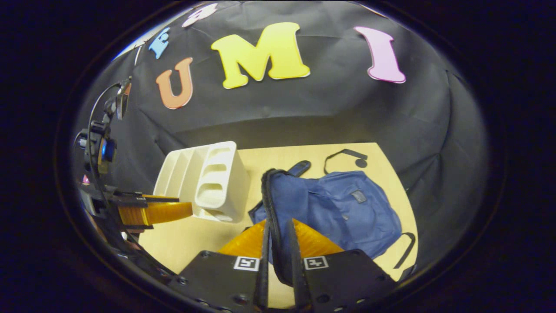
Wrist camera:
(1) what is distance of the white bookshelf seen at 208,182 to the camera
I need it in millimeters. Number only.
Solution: 383
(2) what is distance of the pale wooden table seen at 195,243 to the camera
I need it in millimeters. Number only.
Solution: 402
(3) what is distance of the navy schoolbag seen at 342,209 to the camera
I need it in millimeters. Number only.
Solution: 367
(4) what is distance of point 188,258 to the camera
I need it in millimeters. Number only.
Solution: 354
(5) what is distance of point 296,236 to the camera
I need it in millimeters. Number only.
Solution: 103
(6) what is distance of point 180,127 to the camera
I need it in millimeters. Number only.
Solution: 704
